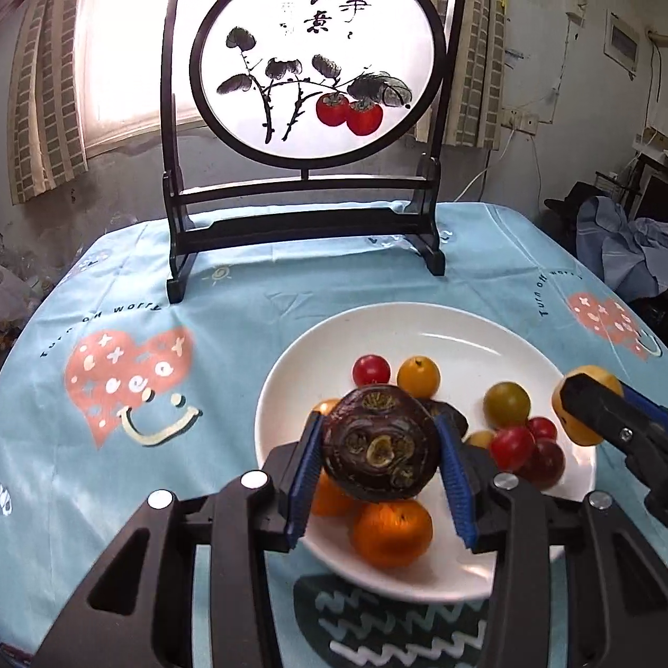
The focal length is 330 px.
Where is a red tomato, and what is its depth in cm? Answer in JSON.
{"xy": [371, 369], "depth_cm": 25.1}
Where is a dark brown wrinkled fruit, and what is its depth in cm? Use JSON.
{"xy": [380, 435], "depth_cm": 10.4}
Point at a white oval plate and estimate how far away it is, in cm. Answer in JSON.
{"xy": [474, 352], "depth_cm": 30.4}
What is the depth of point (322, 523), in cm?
16.6
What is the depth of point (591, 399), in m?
0.114
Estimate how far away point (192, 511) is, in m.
0.069
